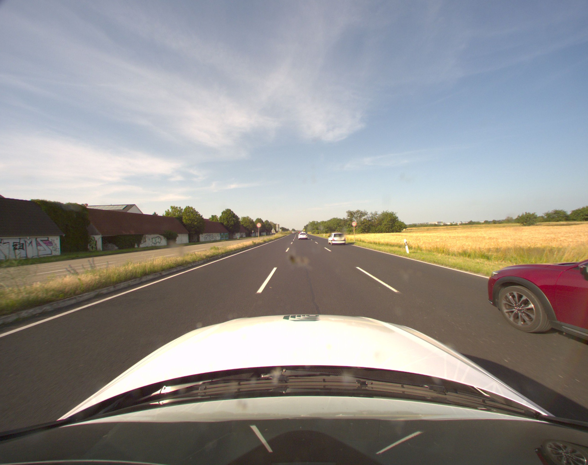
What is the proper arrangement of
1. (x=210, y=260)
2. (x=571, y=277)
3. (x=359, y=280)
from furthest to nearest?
(x=210, y=260), (x=359, y=280), (x=571, y=277)

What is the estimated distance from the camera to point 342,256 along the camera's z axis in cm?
1333

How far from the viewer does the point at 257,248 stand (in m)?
22.1

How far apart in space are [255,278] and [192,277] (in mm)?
2241

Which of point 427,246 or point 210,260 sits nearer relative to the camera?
point 210,260

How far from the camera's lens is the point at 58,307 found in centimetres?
467

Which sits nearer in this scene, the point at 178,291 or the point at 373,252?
the point at 178,291

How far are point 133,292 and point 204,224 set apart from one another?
5837 centimetres

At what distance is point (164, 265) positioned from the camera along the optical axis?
884 centimetres

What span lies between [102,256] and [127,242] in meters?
13.6

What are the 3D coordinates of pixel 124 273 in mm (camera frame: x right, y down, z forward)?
(-5518, 1318, 6978)

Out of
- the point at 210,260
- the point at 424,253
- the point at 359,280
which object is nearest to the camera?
the point at 359,280

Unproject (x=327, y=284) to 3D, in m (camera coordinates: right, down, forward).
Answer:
(0.88, 1.54, 6.46)

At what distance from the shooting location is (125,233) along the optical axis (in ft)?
117

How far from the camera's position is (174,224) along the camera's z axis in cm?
5236

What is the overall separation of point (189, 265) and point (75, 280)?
4.66m

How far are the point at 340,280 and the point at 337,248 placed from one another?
13582mm

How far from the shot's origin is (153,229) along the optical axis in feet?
142

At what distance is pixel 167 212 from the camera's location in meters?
57.1

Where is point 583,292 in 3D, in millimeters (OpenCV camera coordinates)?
(3384, 719, 2612)

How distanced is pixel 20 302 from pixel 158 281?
9.87 ft

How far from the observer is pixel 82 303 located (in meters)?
4.95

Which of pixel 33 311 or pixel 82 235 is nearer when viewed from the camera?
pixel 33 311
